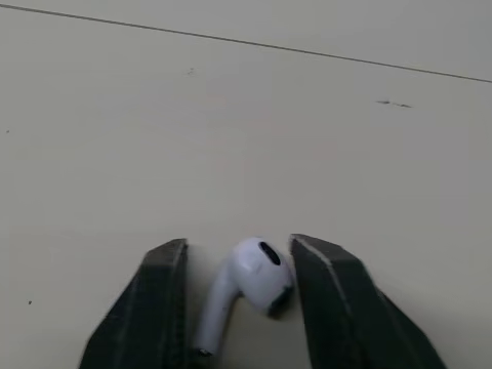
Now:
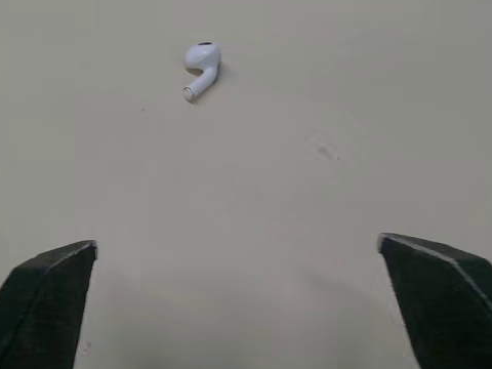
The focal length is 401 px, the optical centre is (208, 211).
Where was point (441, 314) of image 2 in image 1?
on the gripper
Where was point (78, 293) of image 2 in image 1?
on the gripper
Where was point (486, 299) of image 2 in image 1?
on the gripper
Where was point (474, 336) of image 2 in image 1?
on the gripper
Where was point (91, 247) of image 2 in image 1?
on the gripper
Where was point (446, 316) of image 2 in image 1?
on the gripper
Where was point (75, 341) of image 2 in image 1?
on the gripper
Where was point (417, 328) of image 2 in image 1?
on the gripper
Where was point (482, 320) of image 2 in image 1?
on the gripper
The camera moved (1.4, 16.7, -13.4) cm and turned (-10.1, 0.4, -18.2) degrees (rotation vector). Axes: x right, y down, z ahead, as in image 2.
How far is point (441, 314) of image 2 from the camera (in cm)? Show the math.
Match in image 1: it moves with the camera, so can't triangulate
Depth by eye ≈ 7.5 cm
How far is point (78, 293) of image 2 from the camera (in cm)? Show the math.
Match in image 1: it moves with the camera, so can't triangulate
Depth by eye ≈ 8.8 cm
